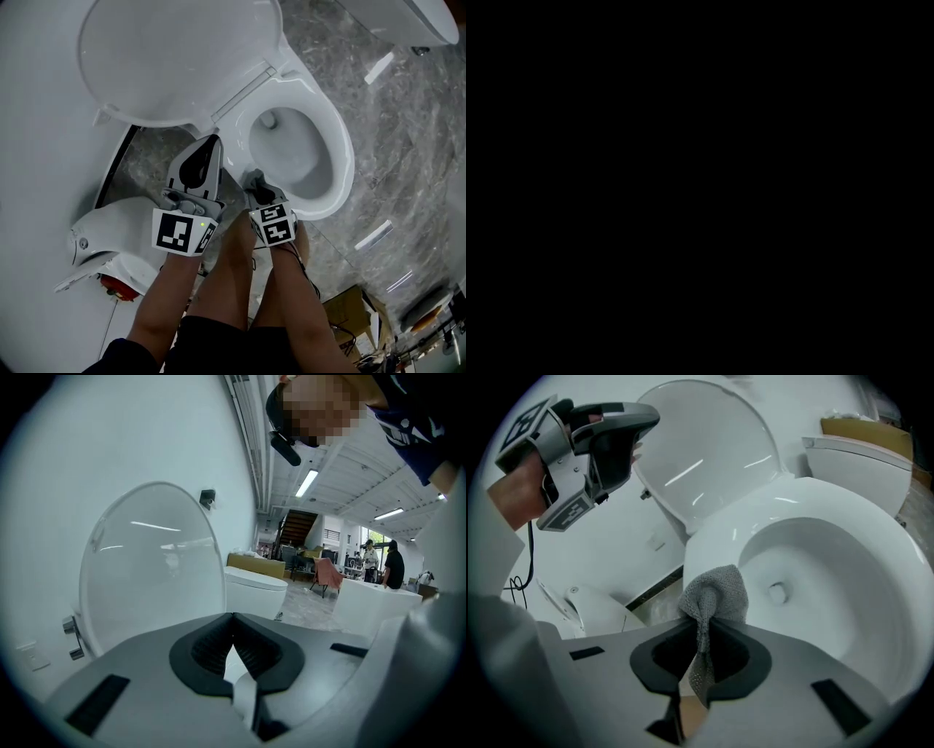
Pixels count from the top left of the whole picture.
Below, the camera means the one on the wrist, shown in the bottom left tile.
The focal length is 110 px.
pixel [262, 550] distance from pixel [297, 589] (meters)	2.31
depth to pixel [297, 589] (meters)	2.63
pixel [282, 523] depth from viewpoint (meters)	4.37
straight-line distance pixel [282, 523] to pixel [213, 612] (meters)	4.93
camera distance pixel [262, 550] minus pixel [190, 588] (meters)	4.29
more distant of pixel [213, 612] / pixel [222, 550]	pixel [222, 550]
